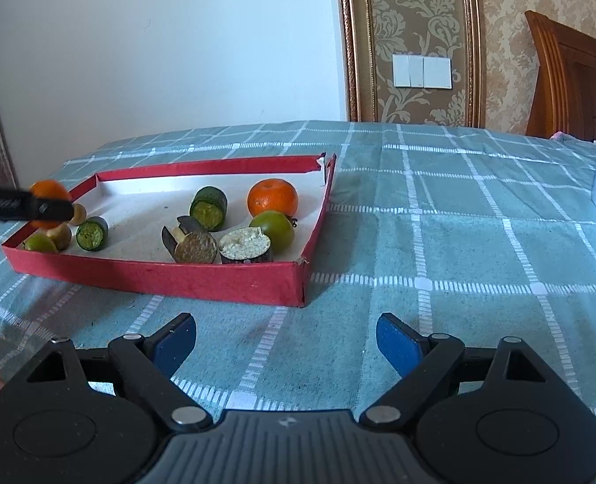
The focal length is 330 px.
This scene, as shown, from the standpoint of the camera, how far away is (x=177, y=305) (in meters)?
0.208

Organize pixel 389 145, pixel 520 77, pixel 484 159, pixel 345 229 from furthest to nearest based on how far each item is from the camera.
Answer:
pixel 520 77 > pixel 389 145 > pixel 484 159 > pixel 345 229

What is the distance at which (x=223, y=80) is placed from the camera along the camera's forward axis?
0.822 meters

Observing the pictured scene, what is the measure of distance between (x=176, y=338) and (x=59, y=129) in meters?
1.133

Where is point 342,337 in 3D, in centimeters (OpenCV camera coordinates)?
(2.5, 5.2, 17.6)

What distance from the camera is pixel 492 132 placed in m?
0.534

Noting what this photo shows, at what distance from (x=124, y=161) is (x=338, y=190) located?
42.9 cm

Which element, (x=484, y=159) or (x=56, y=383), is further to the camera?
(x=484, y=159)

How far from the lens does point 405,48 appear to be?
2.352 ft

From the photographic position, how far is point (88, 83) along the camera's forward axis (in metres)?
0.785

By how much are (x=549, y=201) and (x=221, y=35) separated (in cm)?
84.9

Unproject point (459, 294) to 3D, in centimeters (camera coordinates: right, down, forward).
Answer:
(10.5, 3.4, 19.5)

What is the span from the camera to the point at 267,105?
86.5 cm

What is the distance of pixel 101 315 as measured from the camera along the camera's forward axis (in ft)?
0.659

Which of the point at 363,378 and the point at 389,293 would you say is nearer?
the point at 363,378

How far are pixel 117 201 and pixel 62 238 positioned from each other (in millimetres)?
111

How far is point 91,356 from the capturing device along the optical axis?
0.075 meters

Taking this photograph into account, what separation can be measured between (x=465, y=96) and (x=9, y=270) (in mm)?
1047

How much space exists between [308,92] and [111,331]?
82.9 centimetres

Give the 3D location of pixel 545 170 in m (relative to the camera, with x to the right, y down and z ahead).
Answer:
(0.359, -0.102, 0.372)

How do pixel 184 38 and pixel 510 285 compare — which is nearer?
pixel 510 285

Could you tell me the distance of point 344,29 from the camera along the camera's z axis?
0.687 metres

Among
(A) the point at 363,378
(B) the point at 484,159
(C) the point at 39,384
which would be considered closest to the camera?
(C) the point at 39,384
